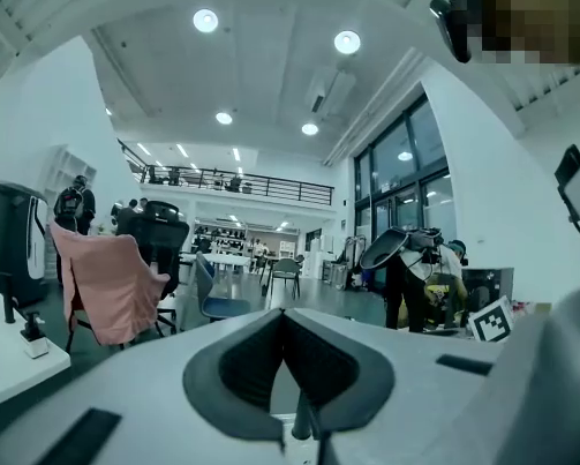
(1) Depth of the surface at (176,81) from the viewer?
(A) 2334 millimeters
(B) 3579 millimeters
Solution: (B)
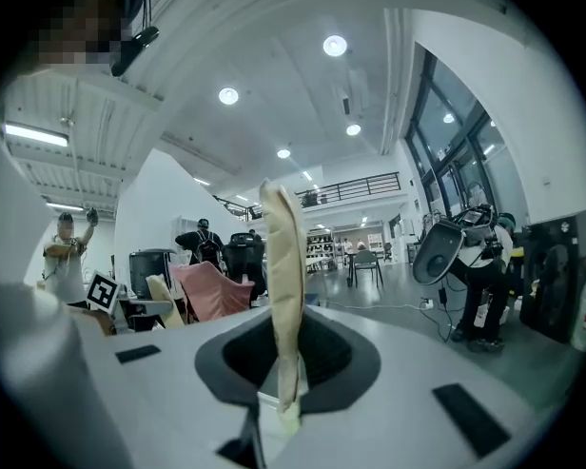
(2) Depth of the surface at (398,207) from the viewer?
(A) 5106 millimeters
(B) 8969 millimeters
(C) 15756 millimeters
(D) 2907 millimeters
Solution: (A)
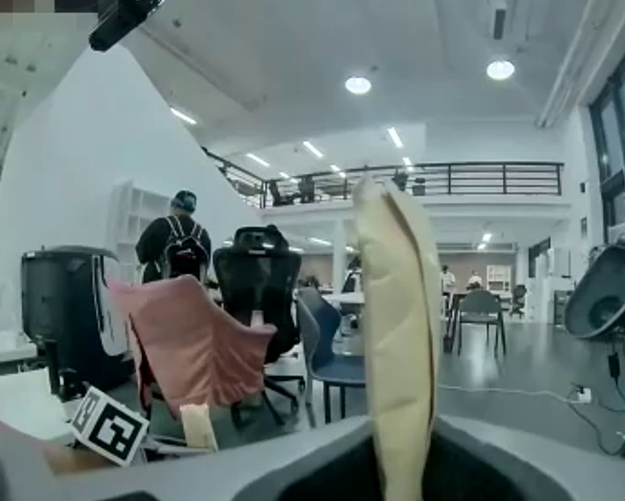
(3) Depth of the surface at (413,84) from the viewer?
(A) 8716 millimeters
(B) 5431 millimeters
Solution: (B)
